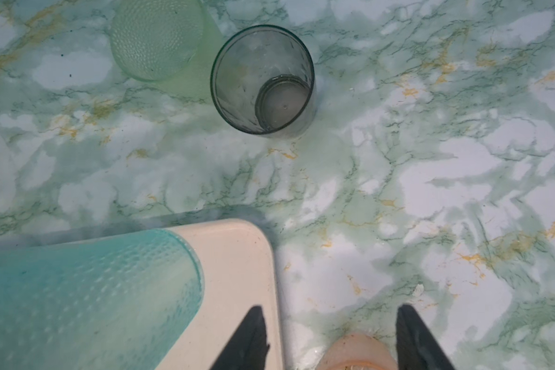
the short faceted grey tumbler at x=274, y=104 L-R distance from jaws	Left by 4.6 centimetres
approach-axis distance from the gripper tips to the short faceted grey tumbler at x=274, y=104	21.5 centimetres
